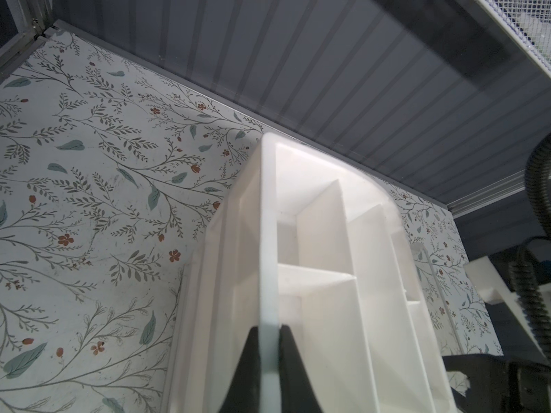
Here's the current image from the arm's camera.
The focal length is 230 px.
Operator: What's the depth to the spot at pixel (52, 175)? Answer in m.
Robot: Approximately 0.30 meters.
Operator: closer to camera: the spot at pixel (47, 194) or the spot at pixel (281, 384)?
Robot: The closer one is the spot at pixel (281, 384).
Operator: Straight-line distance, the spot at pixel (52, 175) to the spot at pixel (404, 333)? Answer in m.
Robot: Estimated: 0.44 meters.
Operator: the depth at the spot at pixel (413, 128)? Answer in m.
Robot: It's about 0.60 meters away.
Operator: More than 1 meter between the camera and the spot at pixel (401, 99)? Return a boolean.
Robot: False
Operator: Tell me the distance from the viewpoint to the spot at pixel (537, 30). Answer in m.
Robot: Its depth is about 0.33 meters.
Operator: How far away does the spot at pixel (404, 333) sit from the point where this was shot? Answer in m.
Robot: It's 0.19 meters away.
